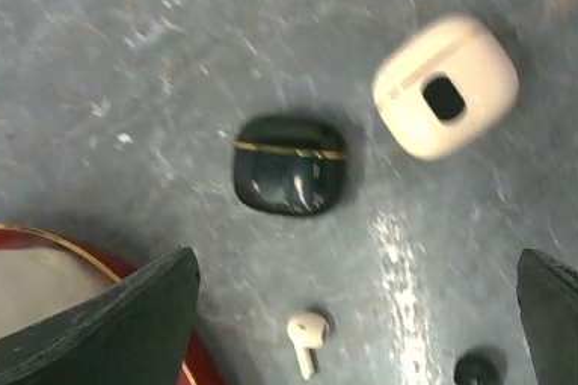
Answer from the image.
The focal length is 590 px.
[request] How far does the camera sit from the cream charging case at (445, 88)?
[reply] About 21.8 centimeters
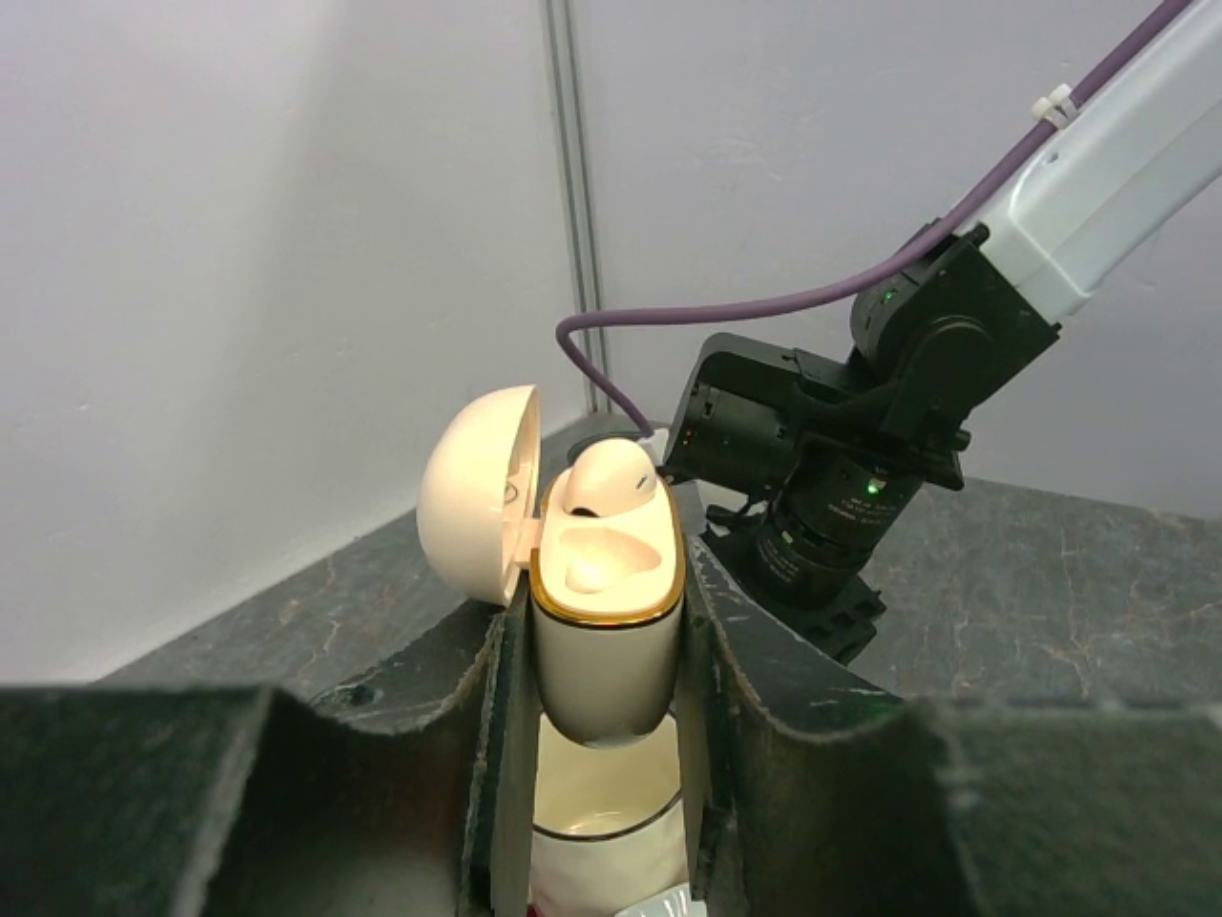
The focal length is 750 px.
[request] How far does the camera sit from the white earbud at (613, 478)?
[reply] About 12.1 centimeters
